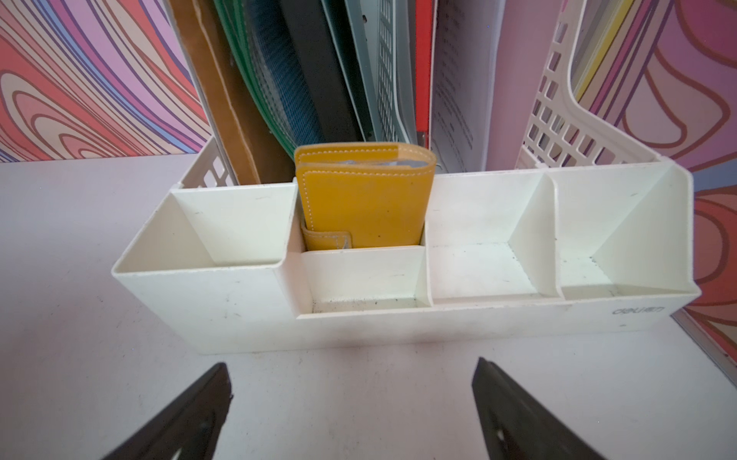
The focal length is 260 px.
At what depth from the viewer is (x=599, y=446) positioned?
140mm

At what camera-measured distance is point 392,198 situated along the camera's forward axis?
140 mm

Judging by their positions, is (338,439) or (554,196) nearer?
(338,439)

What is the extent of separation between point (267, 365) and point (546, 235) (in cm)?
20.9

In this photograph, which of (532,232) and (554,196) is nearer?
(554,196)

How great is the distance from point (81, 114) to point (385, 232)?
50.8cm

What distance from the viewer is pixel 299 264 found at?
0.512 feet

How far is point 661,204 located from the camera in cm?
17.5

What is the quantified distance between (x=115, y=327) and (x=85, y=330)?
0.074 feet

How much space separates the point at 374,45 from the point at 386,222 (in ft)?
0.303

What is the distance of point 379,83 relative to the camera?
152 mm

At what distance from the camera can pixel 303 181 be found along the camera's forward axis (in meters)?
0.137

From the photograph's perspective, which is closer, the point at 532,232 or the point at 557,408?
the point at 557,408

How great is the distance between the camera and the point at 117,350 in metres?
0.187

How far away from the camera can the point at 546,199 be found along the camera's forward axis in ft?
0.566

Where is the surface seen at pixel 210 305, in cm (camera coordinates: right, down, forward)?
(-7.7, 3.7, 13.6)

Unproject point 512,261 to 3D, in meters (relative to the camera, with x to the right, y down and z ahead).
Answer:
(0.127, 0.024, 0.210)

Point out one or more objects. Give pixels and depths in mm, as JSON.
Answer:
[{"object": "yellow wallet", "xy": [365, 199], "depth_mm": 141}, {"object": "white desk organiser", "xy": [239, 311], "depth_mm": 141}]
